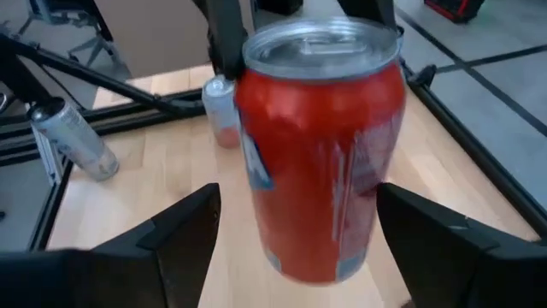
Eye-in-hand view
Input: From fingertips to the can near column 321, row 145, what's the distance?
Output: Around 33 millimetres to the can near column 321, row 145.
